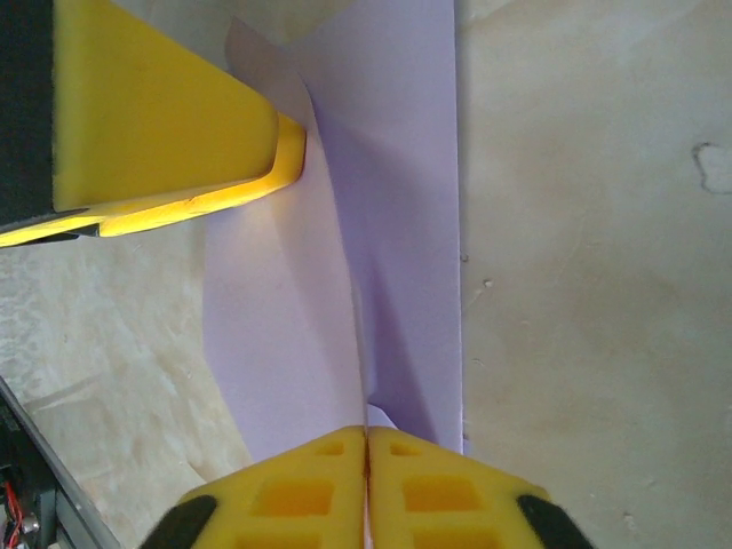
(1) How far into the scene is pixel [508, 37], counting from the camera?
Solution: 8.8 cm
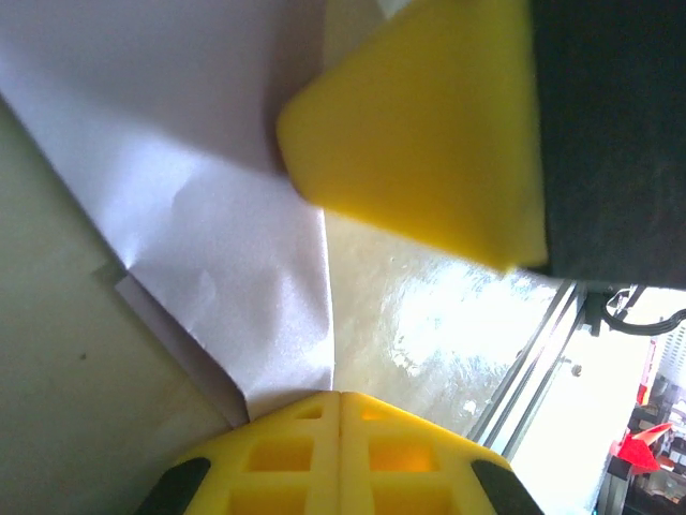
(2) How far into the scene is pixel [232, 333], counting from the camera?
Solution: 7.1 cm
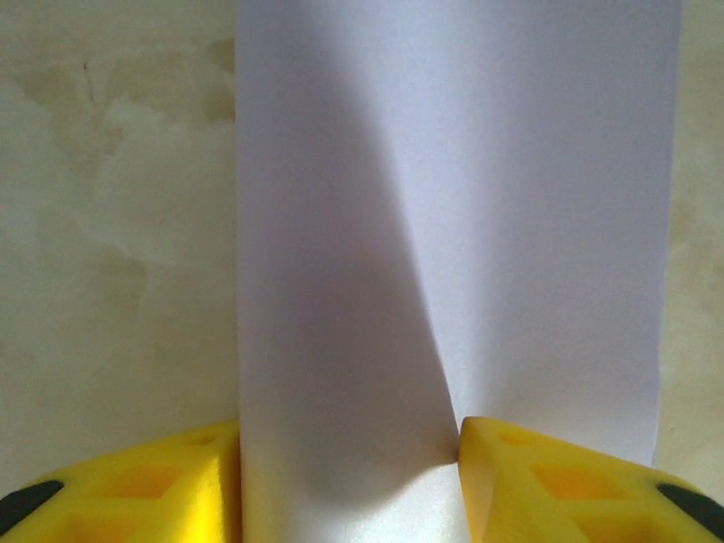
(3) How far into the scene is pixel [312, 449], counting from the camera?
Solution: 8.1 cm
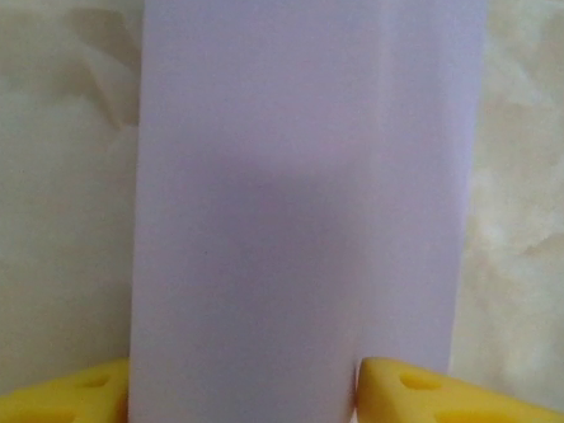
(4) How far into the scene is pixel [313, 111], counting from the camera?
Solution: 6.7 cm
